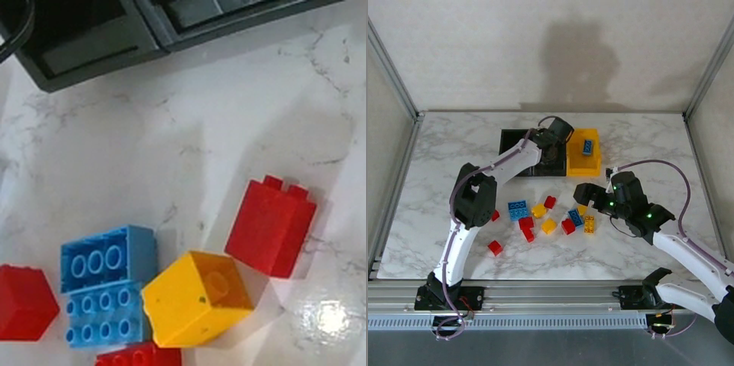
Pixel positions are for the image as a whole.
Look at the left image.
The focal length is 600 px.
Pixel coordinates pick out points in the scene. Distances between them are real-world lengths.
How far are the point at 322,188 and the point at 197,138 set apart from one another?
91 mm

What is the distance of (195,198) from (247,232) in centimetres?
5.8

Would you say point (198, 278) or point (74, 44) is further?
point (74, 44)

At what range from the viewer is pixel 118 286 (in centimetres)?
33.3

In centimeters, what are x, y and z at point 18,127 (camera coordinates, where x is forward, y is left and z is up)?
(48.5, 12.9, 4.4)

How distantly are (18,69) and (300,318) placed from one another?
34.1cm

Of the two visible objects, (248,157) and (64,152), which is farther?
(64,152)

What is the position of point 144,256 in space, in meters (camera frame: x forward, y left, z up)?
(0.333, 0.021, -0.041)

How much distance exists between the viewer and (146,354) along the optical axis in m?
0.30

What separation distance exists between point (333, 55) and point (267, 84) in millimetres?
40

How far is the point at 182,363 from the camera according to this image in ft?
1.03

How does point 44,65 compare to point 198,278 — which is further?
point 44,65

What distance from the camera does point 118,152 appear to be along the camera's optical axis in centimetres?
38.9

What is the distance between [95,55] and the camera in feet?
1.20

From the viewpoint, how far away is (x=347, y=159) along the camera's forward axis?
26.9 centimetres

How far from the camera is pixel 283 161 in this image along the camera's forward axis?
0.29 m

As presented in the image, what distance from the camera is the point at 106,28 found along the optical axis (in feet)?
1.13
